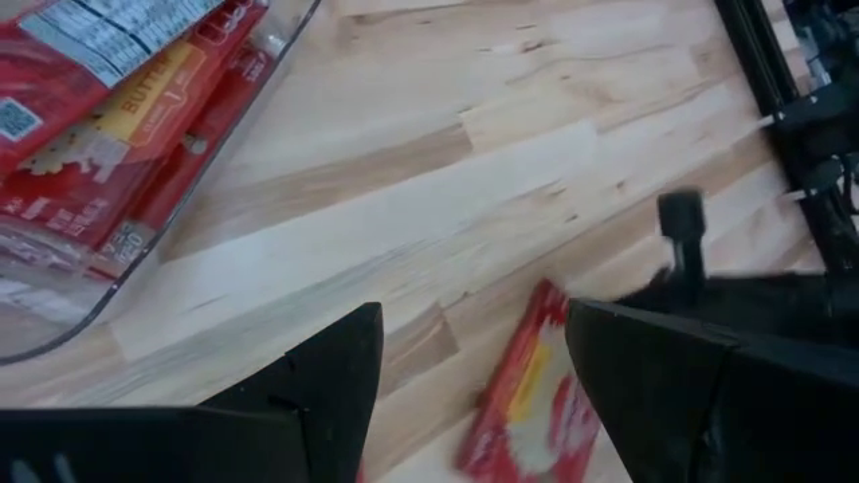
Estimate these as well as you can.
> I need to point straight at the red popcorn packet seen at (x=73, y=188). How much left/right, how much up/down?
6.2 inches to the left, 0.7 inches up
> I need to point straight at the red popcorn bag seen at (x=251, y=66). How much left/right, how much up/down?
4.8 inches to the left, 2.7 inches up
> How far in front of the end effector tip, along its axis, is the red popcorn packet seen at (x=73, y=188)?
3.0 inches
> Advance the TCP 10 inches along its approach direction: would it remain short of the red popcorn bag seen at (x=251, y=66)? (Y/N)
N
